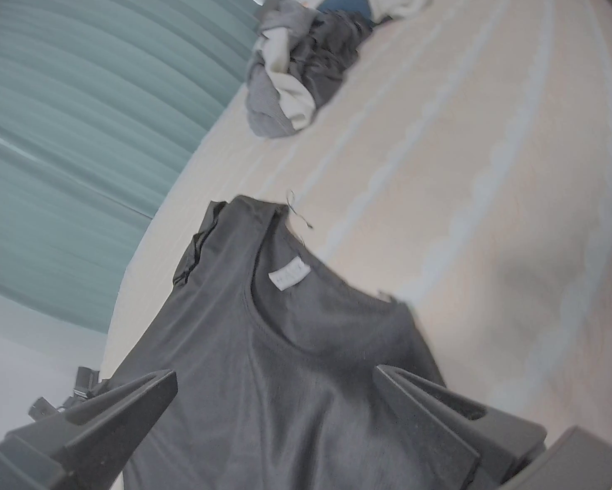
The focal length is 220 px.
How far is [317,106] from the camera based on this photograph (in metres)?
0.289

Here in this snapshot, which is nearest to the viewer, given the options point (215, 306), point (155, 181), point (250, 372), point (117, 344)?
point (250, 372)

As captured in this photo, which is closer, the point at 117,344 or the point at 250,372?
the point at 250,372

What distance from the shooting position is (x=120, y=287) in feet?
3.523

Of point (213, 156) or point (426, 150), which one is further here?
point (213, 156)

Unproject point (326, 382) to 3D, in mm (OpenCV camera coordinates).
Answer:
(15, 86, 122)

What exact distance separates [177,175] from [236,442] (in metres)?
1.650

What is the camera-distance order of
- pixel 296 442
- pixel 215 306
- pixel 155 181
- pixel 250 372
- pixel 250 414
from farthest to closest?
pixel 155 181, pixel 215 306, pixel 250 372, pixel 250 414, pixel 296 442

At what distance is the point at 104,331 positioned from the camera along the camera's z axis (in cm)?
163.9

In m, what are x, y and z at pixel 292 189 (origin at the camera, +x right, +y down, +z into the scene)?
(-0.014, -0.064, 0.247)

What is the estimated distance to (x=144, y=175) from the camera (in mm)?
1236

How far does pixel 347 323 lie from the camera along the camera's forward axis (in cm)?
13.6

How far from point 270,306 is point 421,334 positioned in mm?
118

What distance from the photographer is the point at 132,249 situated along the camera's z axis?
1438 millimetres

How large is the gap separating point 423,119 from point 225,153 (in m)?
0.489

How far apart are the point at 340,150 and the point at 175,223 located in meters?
0.564

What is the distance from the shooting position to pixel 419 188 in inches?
5.88

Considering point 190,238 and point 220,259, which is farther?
point 190,238

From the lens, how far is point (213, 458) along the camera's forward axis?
130 millimetres

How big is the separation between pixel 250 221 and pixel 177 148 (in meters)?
1.459

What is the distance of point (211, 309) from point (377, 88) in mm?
332

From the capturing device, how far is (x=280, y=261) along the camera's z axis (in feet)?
0.648

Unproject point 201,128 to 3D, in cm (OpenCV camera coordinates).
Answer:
(-68.6, -81.9, 129.1)
